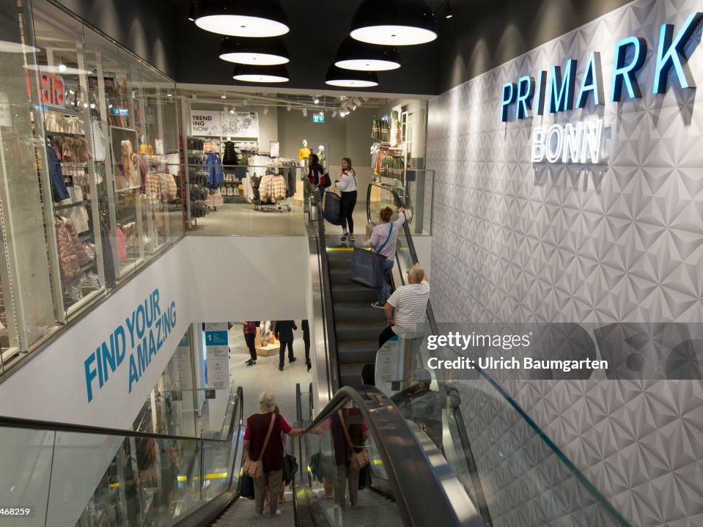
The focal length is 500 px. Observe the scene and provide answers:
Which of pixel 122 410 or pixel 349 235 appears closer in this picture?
pixel 122 410

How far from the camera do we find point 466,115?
7.82 m

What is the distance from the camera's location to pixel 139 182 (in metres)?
6.77

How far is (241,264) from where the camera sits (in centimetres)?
974

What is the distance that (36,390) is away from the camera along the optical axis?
358 cm

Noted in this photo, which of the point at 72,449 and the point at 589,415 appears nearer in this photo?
the point at 72,449

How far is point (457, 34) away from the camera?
8.29m

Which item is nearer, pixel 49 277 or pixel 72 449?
pixel 72 449

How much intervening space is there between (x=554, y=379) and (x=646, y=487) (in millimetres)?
1385

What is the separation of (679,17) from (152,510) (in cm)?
515

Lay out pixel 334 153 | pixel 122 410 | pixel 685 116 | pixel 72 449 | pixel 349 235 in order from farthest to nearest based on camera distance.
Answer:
pixel 334 153 > pixel 349 235 > pixel 122 410 > pixel 685 116 > pixel 72 449

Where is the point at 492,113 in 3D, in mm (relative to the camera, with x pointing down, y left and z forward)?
(-2017, -1897, 6725)

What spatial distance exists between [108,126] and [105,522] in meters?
4.35

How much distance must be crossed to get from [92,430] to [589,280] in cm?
402

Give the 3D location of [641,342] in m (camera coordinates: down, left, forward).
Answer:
(0.61, -2.22, 3.84)

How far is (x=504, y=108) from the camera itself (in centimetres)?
621

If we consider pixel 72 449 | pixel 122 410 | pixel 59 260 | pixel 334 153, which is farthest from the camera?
pixel 334 153

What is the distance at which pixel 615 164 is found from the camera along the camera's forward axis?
415cm

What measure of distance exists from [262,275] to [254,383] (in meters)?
4.35

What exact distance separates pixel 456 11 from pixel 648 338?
257 inches

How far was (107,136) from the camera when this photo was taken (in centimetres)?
561

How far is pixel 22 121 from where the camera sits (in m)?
3.67

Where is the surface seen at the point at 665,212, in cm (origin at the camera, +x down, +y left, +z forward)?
(-37, -226, 360)
